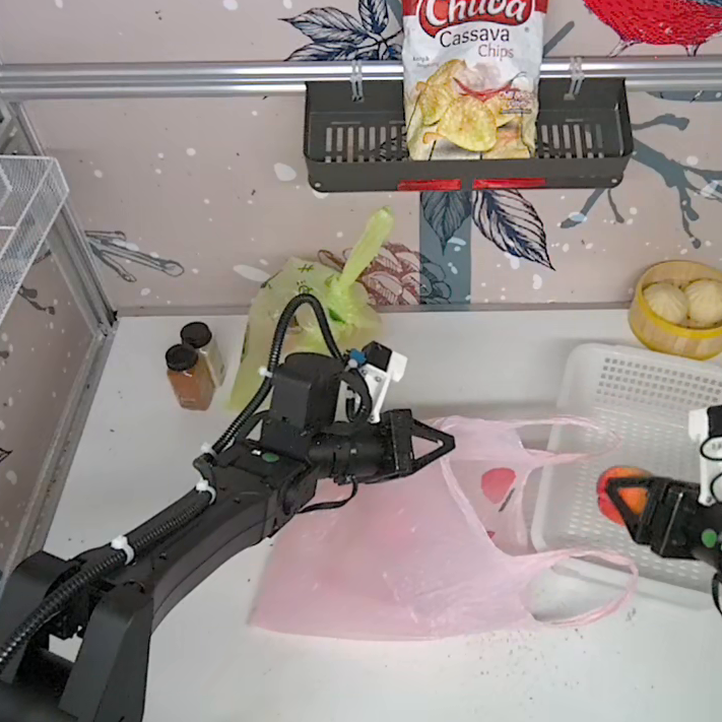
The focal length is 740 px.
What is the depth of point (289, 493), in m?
0.654
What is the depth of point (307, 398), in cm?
67.7
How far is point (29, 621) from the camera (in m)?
0.430
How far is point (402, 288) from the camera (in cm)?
125.8
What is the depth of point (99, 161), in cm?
107.6
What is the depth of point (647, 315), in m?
1.153
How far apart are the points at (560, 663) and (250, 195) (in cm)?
78.7
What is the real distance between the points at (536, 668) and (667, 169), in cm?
73.9
